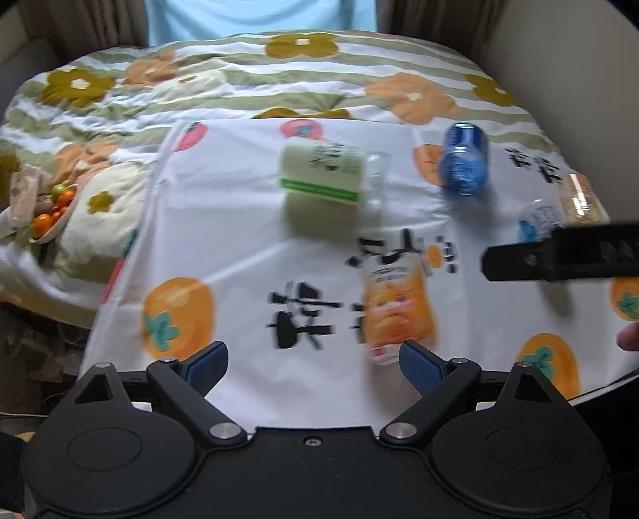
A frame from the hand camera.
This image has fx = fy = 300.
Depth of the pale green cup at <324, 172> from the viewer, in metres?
Roughly 0.274 metres
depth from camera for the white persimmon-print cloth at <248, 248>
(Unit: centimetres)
Roughly 29.7 centimetres
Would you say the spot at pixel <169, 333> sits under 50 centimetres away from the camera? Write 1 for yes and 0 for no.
1
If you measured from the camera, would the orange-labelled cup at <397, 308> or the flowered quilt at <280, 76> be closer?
The orange-labelled cup
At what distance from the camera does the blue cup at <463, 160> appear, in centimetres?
Roughly 29.3 centimetres
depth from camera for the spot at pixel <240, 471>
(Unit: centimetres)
Roughly 4.9 centimetres
